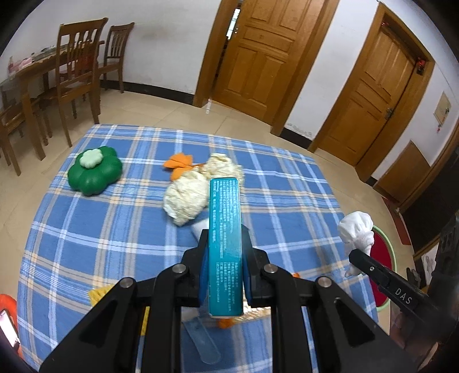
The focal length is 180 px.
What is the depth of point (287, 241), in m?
0.24
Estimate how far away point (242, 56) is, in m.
1.51
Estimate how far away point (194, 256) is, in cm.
8.8
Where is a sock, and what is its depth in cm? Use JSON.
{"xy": [357, 229], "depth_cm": 16.7}
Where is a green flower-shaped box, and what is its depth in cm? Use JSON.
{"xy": [95, 172], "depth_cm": 19.7}
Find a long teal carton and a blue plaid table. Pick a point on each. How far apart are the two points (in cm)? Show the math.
Long teal carton: at (224, 244), depth ≈ 9.9 cm
Blue plaid table: at (85, 244), depth ≈ 15.6 cm
Gap in the image plane ≈ 17.4 cm
Depth gap = 15.6 - 9.9 = 5.7 cm
Straight-line distance = √(gap in the image plane² + depth gap²) = √(17.4² + 5.7²) = 18.3 cm
